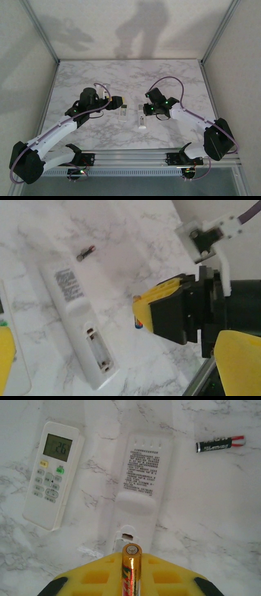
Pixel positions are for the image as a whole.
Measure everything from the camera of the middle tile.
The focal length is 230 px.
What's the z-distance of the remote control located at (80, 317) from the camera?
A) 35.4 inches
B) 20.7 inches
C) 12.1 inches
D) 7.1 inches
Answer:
C
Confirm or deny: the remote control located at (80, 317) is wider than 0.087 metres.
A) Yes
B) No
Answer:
B
